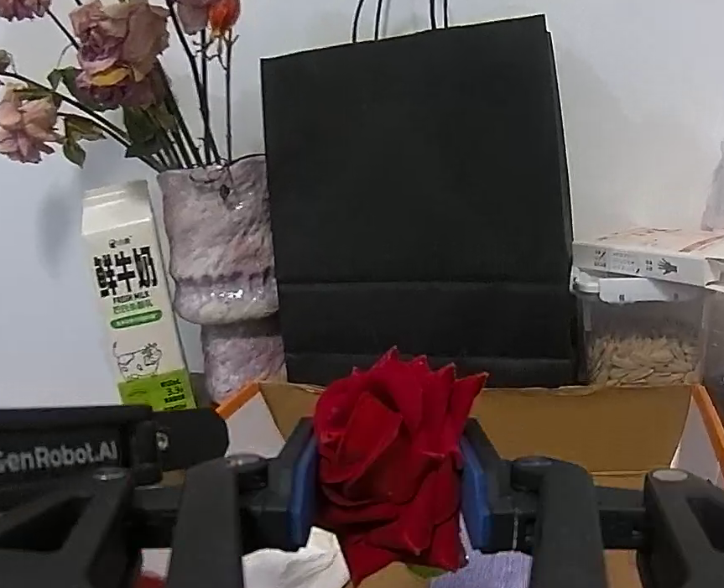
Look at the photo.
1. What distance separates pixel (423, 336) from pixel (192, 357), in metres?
approximately 0.274 metres
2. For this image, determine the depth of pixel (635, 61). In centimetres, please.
approximately 49.1 centimetres
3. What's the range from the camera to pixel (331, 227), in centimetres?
approximately 52.1 centimetres
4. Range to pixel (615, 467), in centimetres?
approximately 40.0 centimetres
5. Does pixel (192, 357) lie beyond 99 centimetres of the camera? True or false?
false
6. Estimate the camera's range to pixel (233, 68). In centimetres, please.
approximately 63.2 centimetres
